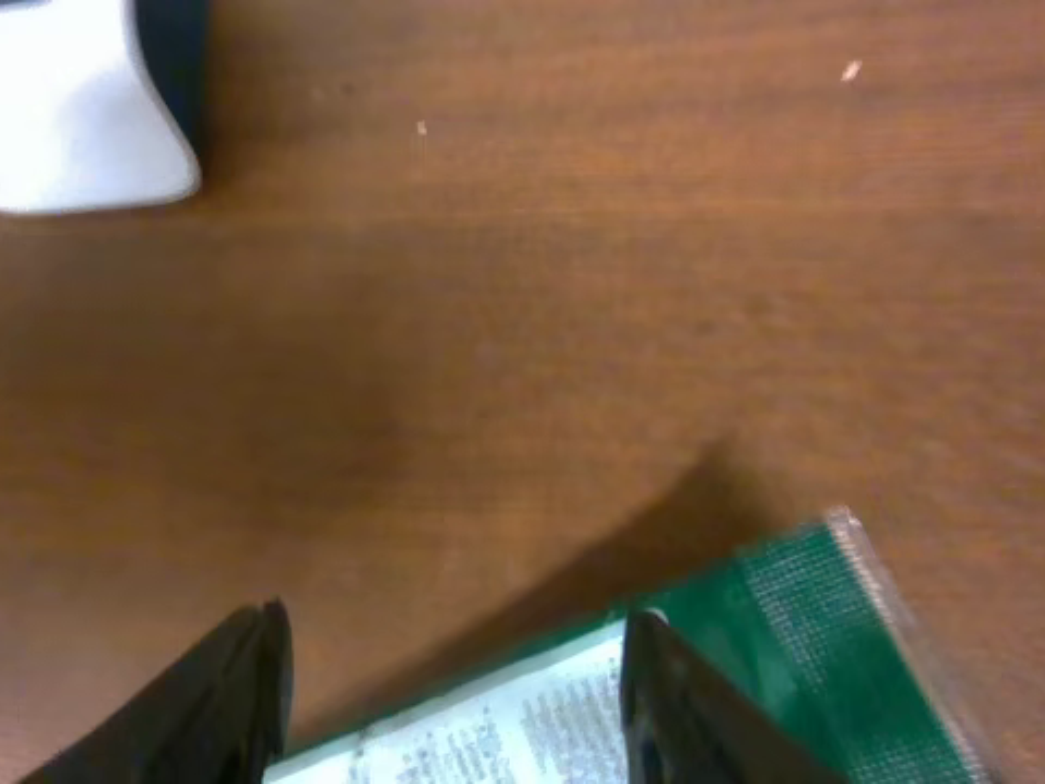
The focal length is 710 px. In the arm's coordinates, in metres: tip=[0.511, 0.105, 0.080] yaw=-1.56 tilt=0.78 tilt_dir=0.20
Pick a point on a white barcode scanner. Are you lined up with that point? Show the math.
White barcode scanner: pixel (35, 94)
Spot straight below the gripper: (501, 642)
Gap right in the image ≈ -0.122 m
Gap up in the image ≈ 0.143 m
Image right, in the arm's axes = (cos(yaw), sin(yaw)) = (cos(-1.56), sin(-1.56)) = (0.011, -1.000)
Image up, in the arm's axes = (-sin(yaw), cos(yaw)) = (1.000, 0.011)
Move = gap right × image right + gap up × image up = -0.122 × (0.011, -1.000) + 0.143 × (1.000, 0.011) = (0.142, 0.124) m
Target = tip + move = (0.511, 0.105) + (0.142, 0.124) = (0.653, 0.229) m
Distance to move = √(0.142² + 0.124²) = 0.189 m
Lined up (within 0.02 m)? 0.189 ≥ 0.02, so no
